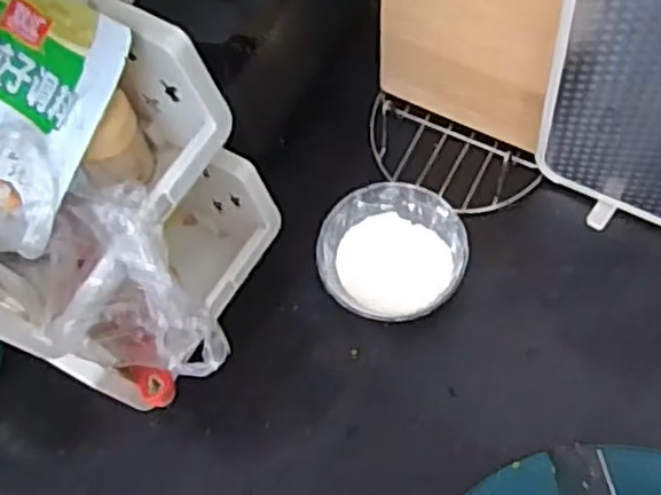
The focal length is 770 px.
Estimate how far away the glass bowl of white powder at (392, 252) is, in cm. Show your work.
Opposite edges: (315, 252), (470, 252)
True size ≈ 13.2 cm
Apparent size = 470 - 315 = 155 px
Depth = focal length × true size / apparent size = 770 × 13.2 / 155 = 65.6 cm
